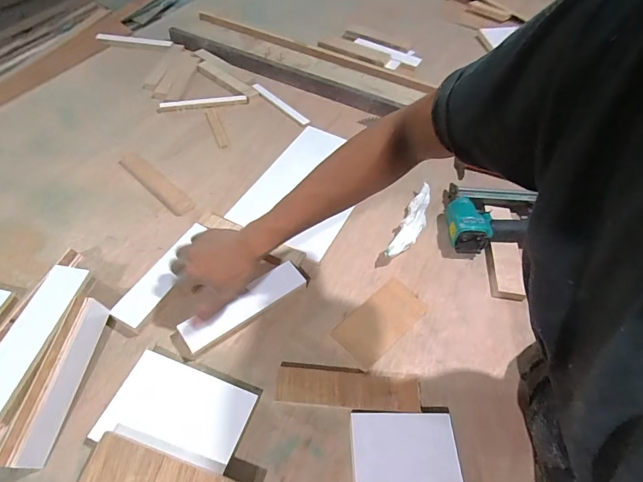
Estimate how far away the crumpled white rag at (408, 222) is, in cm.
71.1
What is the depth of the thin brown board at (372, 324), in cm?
60.3
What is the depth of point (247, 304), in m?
0.582
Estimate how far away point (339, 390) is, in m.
0.517
